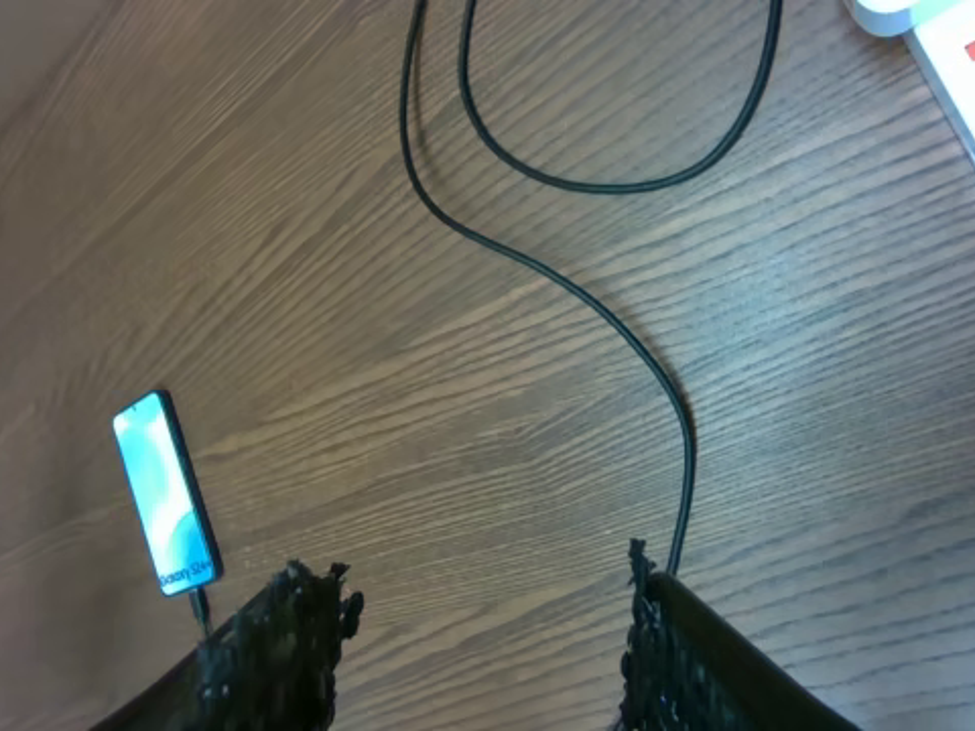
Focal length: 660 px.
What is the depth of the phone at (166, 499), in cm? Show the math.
Real size ≈ 15.7 cm
Opposite edges: (136, 400), (194, 587)
Size in the image = sqrt((194 - 136)^2 + (587 - 400)^2) = 196 px
Distance from the camera = focal length * real size / size in the image = 660 * 15.7 / 196 = 52.9 cm
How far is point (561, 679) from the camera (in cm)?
37.2
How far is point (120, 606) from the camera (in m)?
0.58
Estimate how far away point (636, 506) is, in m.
0.34
